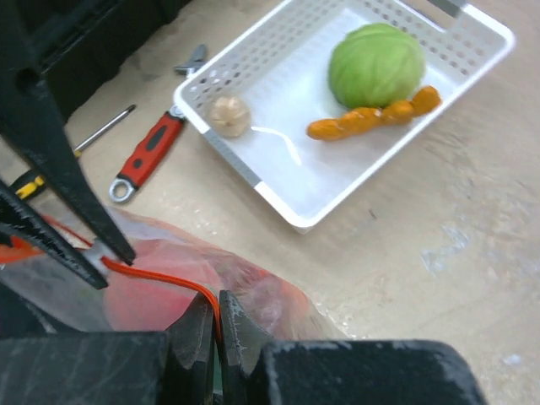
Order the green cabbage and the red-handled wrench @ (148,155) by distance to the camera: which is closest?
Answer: the green cabbage
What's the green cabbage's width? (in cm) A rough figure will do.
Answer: 10 cm
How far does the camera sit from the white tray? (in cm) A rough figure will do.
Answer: 43 cm
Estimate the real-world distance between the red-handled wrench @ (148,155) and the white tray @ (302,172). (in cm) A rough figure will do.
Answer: 19 cm
